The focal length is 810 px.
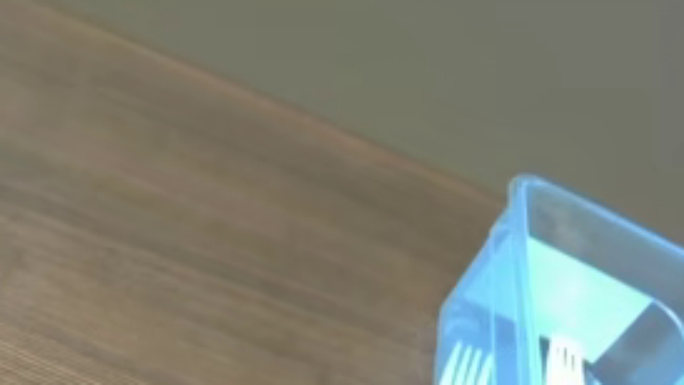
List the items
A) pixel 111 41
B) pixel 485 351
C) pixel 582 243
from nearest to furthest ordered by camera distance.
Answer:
1. pixel 485 351
2. pixel 582 243
3. pixel 111 41

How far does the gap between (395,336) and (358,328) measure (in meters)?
0.024

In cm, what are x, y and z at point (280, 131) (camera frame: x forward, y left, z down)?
(61.9, 4.8, -4.6)

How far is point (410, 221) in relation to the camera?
600mm

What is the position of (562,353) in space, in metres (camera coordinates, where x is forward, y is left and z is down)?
(0.528, -0.132, 0.099)

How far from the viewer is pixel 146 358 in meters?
0.373

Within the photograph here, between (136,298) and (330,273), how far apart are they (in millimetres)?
139

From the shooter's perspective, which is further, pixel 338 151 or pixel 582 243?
pixel 338 151

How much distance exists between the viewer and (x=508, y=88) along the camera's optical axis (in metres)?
0.649

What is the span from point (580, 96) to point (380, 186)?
0.540 feet

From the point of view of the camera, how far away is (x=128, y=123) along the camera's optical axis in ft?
1.738

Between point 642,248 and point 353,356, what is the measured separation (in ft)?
0.586

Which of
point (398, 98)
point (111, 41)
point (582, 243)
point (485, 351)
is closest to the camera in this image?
point (485, 351)

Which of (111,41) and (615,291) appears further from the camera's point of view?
(111,41)

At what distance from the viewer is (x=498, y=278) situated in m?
0.429

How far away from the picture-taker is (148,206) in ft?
1.533

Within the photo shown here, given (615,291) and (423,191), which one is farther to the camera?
(423,191)

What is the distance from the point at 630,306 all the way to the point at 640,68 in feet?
0.673

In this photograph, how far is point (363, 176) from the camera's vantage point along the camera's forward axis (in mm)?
622

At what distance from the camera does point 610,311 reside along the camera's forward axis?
51.8cm

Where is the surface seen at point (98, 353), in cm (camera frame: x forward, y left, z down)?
(36.0, 11.2, 7.5)

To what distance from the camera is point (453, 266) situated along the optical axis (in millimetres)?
578

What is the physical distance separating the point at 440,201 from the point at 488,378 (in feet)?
0.914
